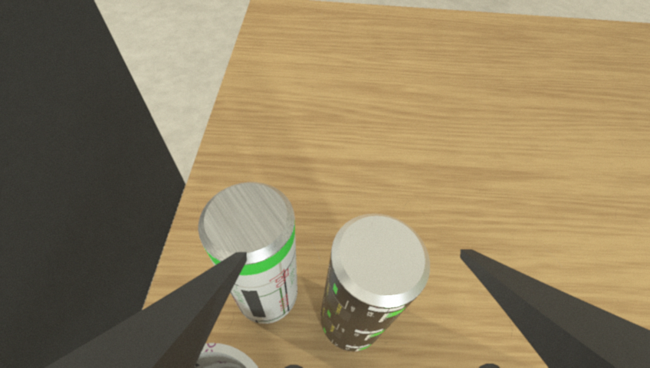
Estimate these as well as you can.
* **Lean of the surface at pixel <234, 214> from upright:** 90°
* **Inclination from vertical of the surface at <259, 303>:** 0°
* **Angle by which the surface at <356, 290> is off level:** 45°
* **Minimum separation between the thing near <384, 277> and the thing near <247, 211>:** 23 mm
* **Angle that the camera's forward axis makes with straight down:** 37°
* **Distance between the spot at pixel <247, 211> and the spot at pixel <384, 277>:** 81 mm
